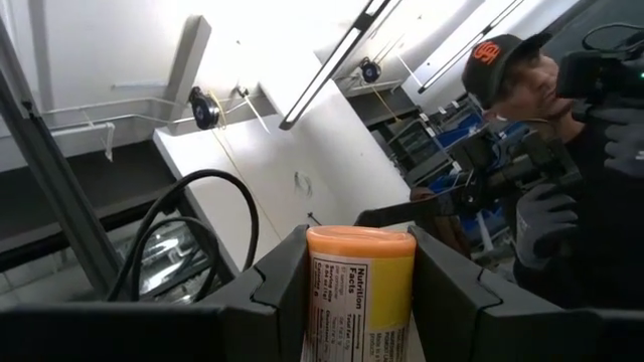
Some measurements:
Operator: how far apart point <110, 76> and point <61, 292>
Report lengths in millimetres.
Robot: About 1880 mm, straight-line.
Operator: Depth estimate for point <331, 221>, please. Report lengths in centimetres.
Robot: Roughly 331.1 cm from the viewpoint.
